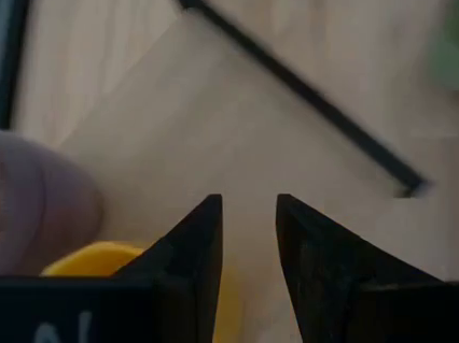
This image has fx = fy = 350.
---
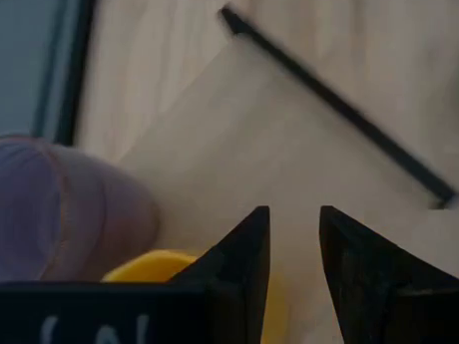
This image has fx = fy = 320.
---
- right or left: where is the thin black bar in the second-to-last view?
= right
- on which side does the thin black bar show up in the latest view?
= right
